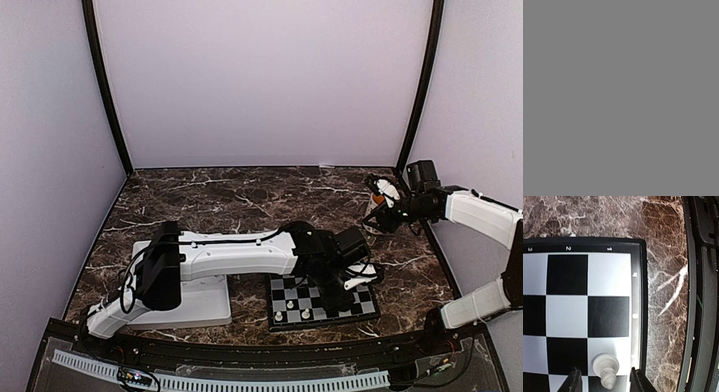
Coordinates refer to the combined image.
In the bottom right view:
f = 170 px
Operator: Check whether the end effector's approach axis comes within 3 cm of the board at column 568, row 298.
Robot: no
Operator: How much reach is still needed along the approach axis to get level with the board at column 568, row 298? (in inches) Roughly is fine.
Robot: 2
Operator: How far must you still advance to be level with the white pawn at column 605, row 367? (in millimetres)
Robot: 12
